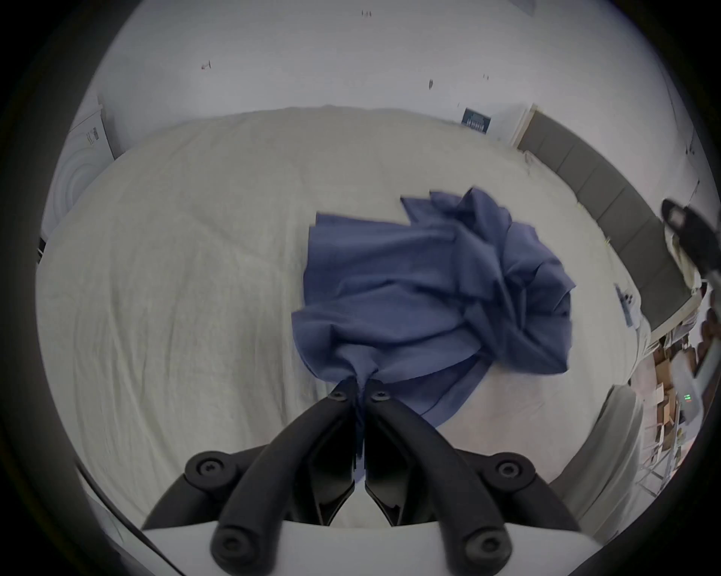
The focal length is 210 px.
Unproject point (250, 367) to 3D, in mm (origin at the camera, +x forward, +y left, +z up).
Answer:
(153, 91, -65)

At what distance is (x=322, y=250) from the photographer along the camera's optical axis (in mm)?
199

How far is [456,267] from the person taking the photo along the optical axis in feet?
0.674

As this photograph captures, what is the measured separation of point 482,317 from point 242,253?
25.5 centimetres

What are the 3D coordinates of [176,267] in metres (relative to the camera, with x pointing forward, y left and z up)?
(0.182, 0.210, 0.024)

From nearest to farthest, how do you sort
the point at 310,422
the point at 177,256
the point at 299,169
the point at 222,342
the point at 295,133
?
1. the point at 310,422
2. the point at 222,342
3. the point at 177,256
4. the point at 299,169
5. the point at 295,133

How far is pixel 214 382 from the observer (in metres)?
0.139

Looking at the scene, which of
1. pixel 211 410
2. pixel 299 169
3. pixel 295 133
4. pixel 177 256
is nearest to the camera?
pixel 211 410

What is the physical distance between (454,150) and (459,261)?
497 mm

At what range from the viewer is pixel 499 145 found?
0.699m

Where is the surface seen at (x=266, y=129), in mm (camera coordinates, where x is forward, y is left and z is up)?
(419, 249, 417)

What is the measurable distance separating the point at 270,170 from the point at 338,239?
214 mm

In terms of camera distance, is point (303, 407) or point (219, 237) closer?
point (303, 407)

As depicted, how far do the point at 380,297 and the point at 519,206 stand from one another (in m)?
0.449

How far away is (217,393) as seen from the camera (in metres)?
0.135

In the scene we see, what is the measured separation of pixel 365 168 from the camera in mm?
332

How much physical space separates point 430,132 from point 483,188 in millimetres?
352

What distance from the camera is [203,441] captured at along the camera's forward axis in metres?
0.110

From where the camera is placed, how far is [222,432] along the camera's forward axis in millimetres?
119

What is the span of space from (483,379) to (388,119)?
0.794 meters

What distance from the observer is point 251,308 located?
0.178 meters

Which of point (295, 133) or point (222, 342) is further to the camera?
point (295, 133)

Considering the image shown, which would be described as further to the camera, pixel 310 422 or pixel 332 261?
pixel 332 261
